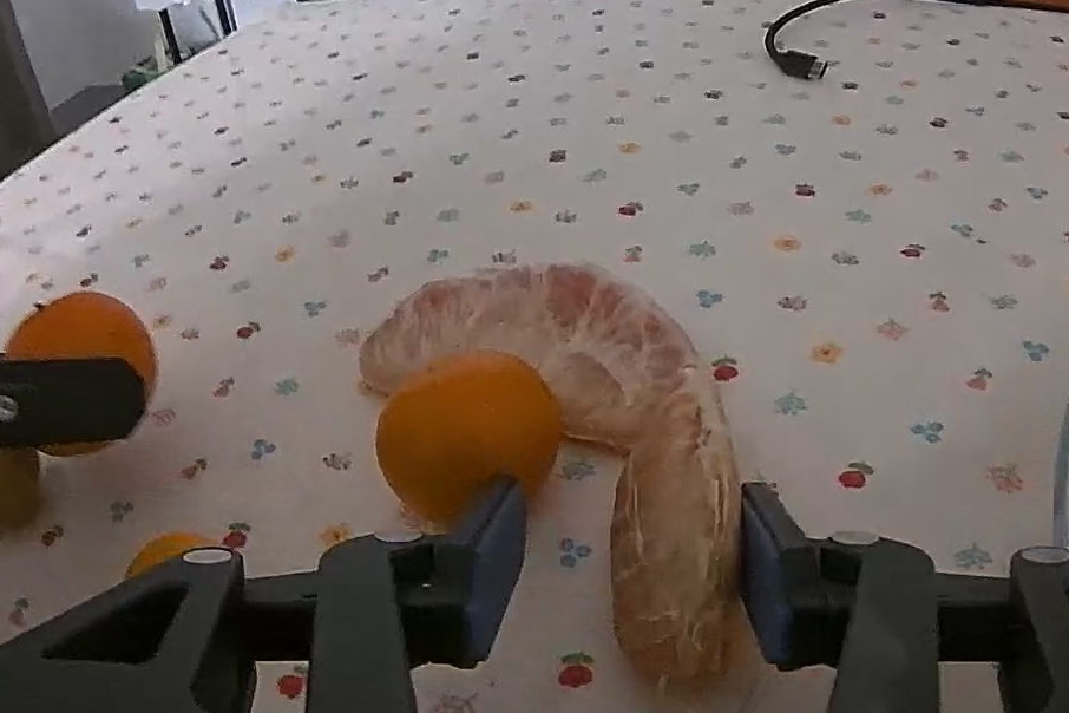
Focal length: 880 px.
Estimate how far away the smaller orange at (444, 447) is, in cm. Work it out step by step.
Real span ≈ 3.9 cm
Endpoints: (383, 474), (556, 399)
Span in the image = sqrt((556 - 383)^2 + (474 - 399)^2) = 189 px
Depth = focal length * real span / span in the image = 880 * 3.9 / 189 = 18.2 cm
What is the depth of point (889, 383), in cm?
20.4
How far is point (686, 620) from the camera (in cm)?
13.1
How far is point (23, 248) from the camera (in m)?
0.307
